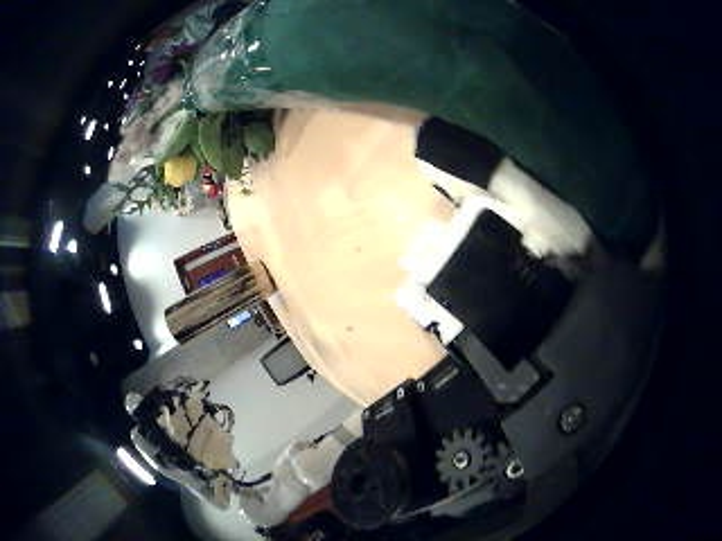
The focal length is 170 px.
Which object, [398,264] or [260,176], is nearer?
[398,264]

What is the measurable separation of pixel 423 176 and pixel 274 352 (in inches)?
85.17

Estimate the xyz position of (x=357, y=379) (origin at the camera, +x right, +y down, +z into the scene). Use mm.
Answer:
(2, 208, 277)

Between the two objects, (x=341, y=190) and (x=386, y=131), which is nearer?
(x=386, y=131)

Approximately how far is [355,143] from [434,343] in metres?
0.14

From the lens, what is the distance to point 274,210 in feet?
0.69

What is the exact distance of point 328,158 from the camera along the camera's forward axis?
10.4 centimetres

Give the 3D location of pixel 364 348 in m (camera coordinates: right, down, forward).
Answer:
(0.009, 0.097, 0.191)

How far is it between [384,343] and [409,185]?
5.38 inches

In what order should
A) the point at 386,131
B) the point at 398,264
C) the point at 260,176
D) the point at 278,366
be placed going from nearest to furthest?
the point at 386,131 → the point at 398,264 → the point at 260,176 → the point at 278,366

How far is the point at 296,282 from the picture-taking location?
0.860 ft

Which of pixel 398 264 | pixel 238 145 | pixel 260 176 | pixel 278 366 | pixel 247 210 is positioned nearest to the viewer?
pixel 398 264

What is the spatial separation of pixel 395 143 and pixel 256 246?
0.43 metres

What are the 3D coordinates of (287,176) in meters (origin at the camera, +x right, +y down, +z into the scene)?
(-0.068, -0.089, 0.151)

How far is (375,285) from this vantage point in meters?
0.13

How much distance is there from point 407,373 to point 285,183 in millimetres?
229

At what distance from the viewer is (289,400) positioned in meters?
1.66

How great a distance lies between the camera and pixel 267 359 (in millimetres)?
1654

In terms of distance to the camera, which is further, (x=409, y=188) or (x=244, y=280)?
(x=244, y=280)

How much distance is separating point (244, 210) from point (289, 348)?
1856mm

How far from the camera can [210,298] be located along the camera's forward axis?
302mm

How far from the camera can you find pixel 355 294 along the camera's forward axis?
0.15 metres

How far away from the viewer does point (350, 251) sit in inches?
5.11
